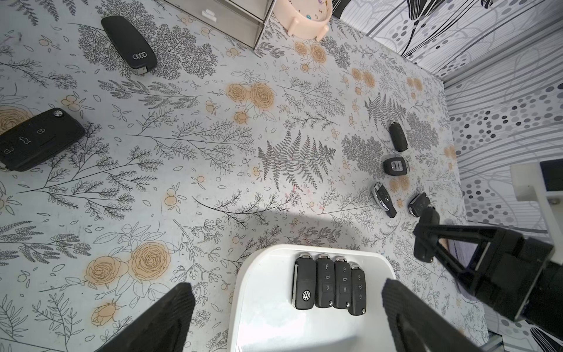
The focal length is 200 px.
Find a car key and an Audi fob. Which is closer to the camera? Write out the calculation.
Car key: pixel (356, 309), depth ≈ 31.6 cm
Audi fob: pixel (130, 43), depth ≈ 23.7 cm
Compare the depths: 23.7 < 31.6
Answer: Audi fob
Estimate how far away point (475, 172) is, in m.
0.622
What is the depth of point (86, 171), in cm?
21.3
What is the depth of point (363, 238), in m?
0.375
